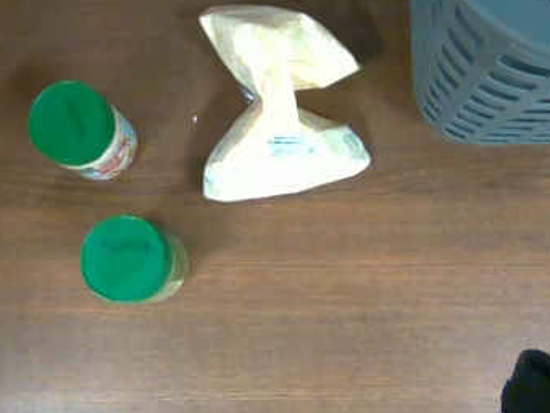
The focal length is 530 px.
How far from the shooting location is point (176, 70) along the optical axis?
1.625 ft

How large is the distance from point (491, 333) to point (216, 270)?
23.3cm

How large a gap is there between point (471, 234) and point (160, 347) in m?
0.283

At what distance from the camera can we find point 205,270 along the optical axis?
462 millimetres

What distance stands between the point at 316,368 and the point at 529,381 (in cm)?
36.8

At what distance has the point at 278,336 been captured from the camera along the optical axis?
449 millimetres

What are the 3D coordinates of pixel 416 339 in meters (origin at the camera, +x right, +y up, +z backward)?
(0.116, -0.110, -0.441)

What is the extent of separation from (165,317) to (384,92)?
0.917ft

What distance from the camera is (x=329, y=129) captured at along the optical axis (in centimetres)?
43.9

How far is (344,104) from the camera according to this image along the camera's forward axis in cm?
47.8

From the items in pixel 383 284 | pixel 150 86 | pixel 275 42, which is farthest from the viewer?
pixel 150 86

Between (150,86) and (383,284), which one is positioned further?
(150,86)

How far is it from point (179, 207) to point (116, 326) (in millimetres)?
120

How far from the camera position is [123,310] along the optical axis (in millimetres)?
461

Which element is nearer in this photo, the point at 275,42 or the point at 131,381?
the point at 275,42

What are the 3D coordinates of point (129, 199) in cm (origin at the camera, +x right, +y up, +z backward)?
(-13.5, 0.7, -47.8)

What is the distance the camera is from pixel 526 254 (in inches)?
17.55

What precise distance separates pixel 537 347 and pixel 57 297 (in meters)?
0.412

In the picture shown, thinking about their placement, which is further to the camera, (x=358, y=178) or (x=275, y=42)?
(x=358, y=178)

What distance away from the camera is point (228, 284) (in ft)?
1.505

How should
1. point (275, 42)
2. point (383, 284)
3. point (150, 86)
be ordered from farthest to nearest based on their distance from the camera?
point (150, 86)
point (383, 284)
point (275, 42)

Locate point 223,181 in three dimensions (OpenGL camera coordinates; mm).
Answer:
(-44, 21, -438)

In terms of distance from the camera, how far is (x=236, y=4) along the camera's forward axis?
0.501m
